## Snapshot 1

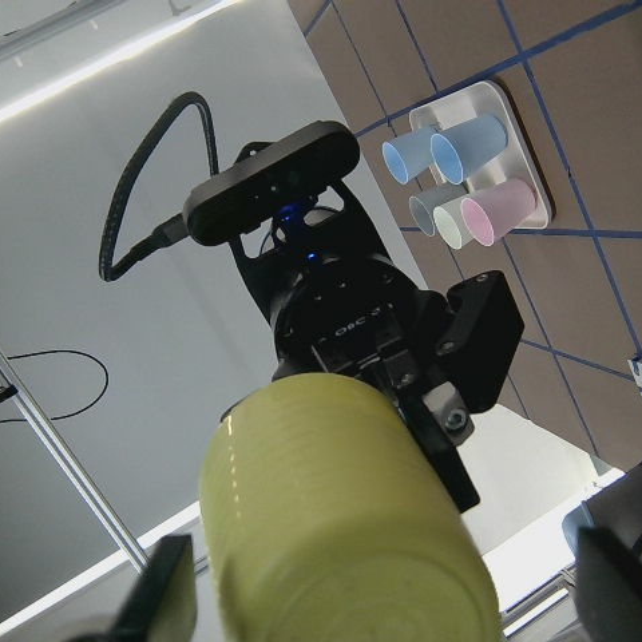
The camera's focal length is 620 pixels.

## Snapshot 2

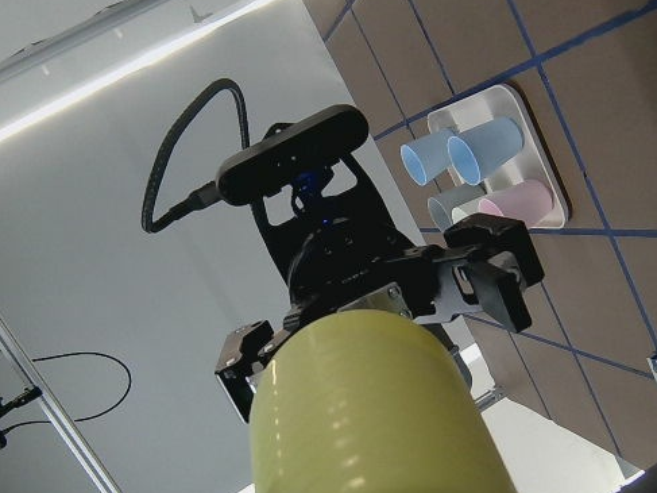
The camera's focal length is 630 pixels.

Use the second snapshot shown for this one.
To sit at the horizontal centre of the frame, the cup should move left.
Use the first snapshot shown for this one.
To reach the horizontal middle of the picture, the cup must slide left.
